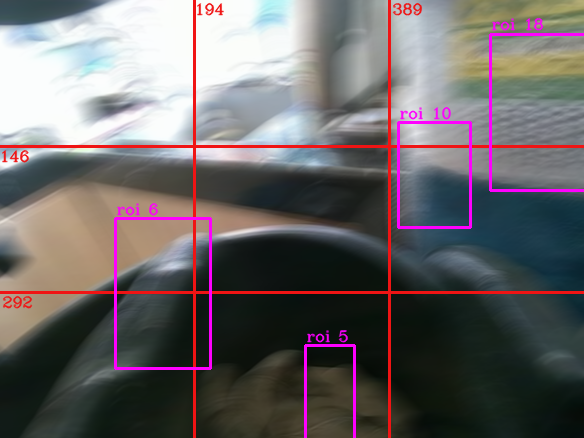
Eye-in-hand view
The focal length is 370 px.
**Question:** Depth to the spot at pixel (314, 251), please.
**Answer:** 0.248 meters

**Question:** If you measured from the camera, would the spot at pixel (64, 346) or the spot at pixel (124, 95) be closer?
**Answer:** The spot at pixel (64, 346)

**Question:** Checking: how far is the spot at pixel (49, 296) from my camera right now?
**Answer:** 1.160 meters

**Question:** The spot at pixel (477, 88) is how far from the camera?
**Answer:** 0.233 meters

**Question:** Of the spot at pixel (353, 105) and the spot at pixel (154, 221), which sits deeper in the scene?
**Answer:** The spot at pixel (154, 221)

